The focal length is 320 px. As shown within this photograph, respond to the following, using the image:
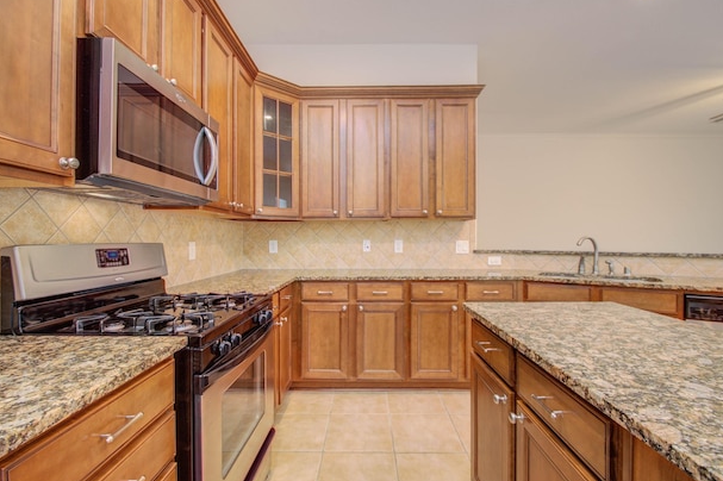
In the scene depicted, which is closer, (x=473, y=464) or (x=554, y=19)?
(x=473, y=464)

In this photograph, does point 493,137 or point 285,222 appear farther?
point 493,137

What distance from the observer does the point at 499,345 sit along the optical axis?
1.16 m

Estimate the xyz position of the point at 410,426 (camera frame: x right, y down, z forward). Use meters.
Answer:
(0.31, 1.20, 2.09)

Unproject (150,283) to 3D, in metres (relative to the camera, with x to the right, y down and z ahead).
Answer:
(-1.04, 0.21, 1.56)

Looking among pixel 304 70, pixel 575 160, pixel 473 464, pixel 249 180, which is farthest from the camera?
pixel 575 160

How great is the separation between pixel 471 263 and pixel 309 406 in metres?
1.85

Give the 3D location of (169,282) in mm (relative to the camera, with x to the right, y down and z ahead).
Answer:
(-1167, 256, 1927)

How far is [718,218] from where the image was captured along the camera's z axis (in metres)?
5.02

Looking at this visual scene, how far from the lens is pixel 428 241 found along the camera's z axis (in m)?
3.02

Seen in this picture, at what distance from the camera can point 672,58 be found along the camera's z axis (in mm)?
3056

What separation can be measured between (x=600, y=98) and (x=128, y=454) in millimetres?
5079

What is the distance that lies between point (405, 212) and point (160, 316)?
77.1 inches

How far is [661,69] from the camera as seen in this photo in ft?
10.6

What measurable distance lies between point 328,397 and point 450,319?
1.11m

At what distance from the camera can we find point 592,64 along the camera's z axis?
3152 mm

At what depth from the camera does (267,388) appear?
5.43ft

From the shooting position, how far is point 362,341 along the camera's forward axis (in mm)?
2505

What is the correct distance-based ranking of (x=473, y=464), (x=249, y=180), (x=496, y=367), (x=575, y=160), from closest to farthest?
(x=496, y=367), (x=473, y=464), (x=249, y=180), (x=575, y=160)

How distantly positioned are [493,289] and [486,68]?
87.0 inches

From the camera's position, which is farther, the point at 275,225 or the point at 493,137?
the point at 493,137

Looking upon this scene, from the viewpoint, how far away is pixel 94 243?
1.33 meters

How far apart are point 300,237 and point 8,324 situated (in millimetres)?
2111
